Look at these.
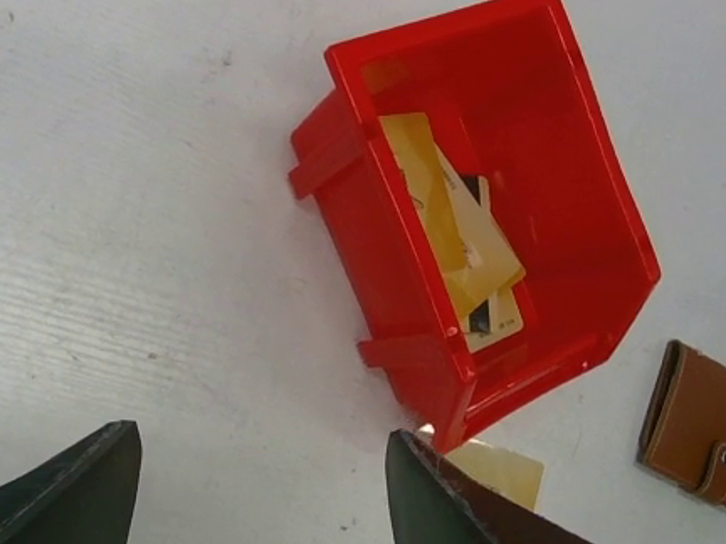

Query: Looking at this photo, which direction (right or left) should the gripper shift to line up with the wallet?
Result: right
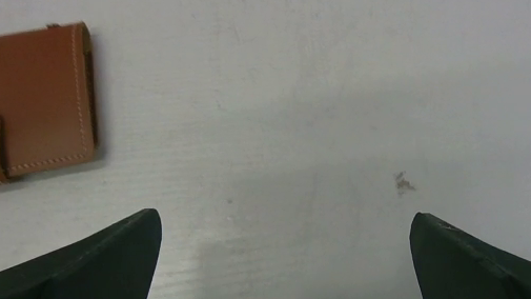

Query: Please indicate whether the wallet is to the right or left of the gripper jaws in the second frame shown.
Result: left
